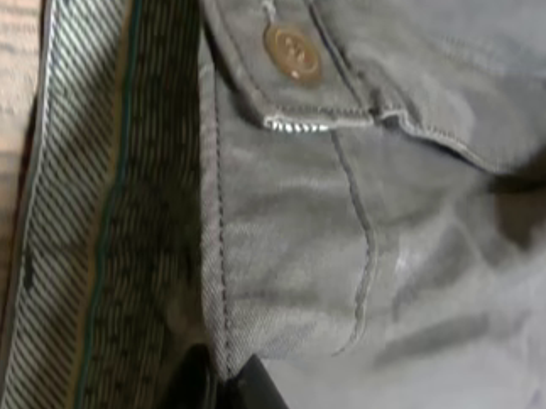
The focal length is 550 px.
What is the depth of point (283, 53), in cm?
15.6
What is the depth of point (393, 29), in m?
0.18
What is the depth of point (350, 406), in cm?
20.2
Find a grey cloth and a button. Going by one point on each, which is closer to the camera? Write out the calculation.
Grey cloth: at (484, 272), depth ~ 21.5 cm
Button: at (293, 51), depth ~ 15.8 cm
Compare the depths: 15.8 < 21.5
Closer to the camera: button
